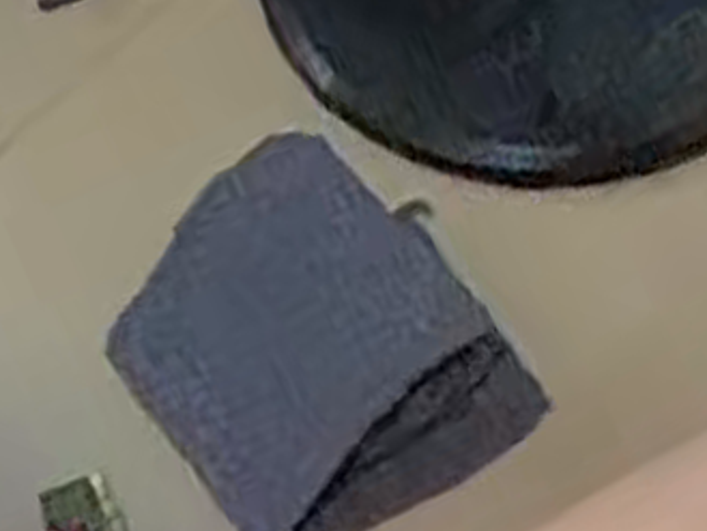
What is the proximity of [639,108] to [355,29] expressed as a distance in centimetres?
19.2

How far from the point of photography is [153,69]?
3.752 feet

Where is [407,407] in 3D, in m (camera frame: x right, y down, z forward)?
(0.030, 0.078, 0.935)

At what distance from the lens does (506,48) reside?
113.3 centimetres

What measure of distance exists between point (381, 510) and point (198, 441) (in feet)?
0.38

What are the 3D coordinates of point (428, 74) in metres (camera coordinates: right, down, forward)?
(0.049, -0.124, 1.130)

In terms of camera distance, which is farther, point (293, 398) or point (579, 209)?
point (579, 209)

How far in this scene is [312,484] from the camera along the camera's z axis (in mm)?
921

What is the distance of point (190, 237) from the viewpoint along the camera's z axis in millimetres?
995

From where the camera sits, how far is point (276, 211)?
998mm

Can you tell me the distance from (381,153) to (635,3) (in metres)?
0.19

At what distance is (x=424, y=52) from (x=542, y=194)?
0.12 m

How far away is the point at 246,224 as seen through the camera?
3.264 ft

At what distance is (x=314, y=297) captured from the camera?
97.1cm

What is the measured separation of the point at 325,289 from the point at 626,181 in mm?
245

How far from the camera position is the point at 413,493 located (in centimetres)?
98.5

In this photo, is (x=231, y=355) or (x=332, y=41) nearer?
(x=231, y=355)

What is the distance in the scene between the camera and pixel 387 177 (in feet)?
3.62

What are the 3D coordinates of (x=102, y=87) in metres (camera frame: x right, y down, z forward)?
(-0.164, -0.116, 1.138)

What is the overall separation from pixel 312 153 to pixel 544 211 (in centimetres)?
17.1
